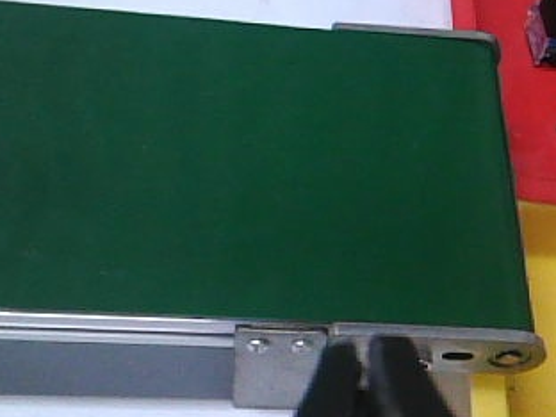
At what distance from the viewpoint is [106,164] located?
0.348 m

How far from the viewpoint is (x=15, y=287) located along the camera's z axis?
0.317 metres

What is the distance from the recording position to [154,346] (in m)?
0.324

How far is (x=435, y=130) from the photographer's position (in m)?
0.366

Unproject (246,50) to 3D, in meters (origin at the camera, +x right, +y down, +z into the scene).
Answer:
(-0.014, -0.069, 0.385)

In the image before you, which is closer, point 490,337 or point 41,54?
point 490,337

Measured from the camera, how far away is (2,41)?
14.92 inches

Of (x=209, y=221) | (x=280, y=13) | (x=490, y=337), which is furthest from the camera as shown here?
(x=280, y=13)

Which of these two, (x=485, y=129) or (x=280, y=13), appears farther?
(x=280, y=13)

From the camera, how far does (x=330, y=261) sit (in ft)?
1.079

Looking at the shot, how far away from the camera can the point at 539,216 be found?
1.306 ft

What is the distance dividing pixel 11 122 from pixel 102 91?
0.037 meters

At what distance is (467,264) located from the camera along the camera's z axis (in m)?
0.330

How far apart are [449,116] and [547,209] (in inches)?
2.73

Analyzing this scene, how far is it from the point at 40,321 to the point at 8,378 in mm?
51

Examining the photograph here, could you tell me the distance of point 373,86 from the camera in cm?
37.7

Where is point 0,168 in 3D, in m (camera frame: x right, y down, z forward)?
(-0.104, -0.015, 0.344)

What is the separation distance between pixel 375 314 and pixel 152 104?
0.128 m

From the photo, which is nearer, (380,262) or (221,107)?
(380,262)

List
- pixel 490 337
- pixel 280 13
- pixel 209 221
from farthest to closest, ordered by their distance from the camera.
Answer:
pixel 280 13 > pixel 209 221 > pixel 490 337

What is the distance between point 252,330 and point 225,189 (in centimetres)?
6.0

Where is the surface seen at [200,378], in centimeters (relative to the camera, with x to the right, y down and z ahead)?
(-3.0, 6.6, 35.1)

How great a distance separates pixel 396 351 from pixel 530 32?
414mm
